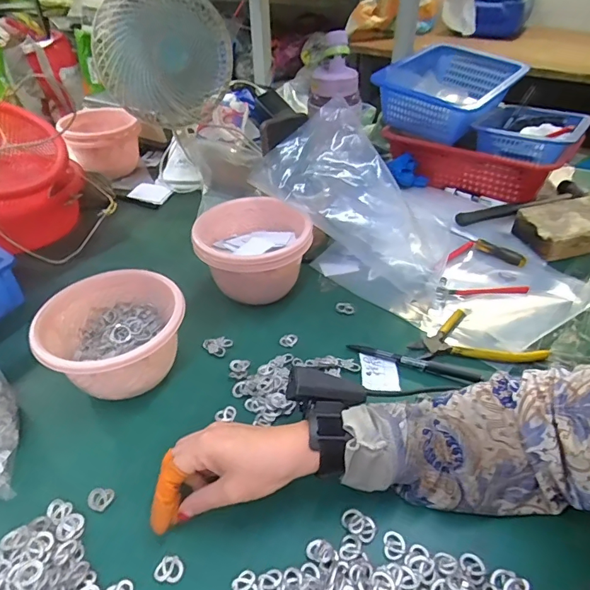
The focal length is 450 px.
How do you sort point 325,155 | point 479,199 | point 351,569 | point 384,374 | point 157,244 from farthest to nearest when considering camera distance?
point 479,199
point 157,244
point 325,155
point 384,374
point 351,569

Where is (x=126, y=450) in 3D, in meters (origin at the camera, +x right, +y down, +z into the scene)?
(-0.162, 0.150, 0.435)

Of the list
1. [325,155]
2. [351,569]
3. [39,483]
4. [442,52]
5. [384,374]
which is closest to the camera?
[351,569]

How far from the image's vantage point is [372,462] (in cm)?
36.3

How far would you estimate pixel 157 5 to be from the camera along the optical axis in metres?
0.704

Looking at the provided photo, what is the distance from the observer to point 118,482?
41.4cm

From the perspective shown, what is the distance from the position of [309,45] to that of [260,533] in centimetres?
249.9

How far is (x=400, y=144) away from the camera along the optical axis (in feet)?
2.757

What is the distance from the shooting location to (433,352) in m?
0.527

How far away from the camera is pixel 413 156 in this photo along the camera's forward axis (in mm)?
833

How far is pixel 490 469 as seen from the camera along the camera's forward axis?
368mm

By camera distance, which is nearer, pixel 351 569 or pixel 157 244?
pixel 351 569

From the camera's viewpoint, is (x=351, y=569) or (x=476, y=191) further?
(x=476, y=191)

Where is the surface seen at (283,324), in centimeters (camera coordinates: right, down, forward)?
(-1.5, 3.7, 57.5)

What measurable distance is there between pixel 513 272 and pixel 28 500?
2.101ft

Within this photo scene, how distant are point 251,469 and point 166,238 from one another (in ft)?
1.599

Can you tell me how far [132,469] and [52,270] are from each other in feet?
1.231

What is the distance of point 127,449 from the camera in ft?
1.432

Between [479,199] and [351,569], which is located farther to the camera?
[479,199]

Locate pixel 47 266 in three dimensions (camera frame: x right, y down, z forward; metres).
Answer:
(-0.368, -0.043, 0.672)

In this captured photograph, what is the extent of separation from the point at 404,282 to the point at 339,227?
0.126 m

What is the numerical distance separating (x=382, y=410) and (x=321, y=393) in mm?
56

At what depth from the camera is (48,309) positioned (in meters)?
0.488
